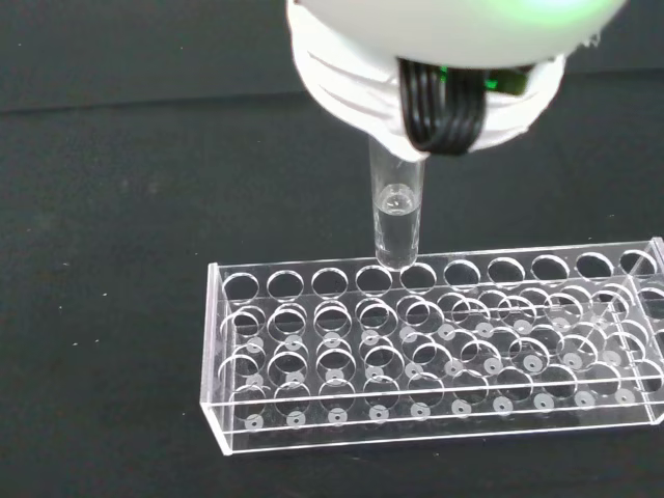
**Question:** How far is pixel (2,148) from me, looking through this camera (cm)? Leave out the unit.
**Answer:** 49.6

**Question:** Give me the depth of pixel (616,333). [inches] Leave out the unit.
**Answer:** 15.6

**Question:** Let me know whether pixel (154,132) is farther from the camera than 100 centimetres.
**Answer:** No

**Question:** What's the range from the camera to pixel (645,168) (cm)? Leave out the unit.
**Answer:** 48.6

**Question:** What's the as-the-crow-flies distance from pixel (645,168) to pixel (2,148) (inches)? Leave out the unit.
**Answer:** 19.4

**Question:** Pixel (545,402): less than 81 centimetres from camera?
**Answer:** Yes

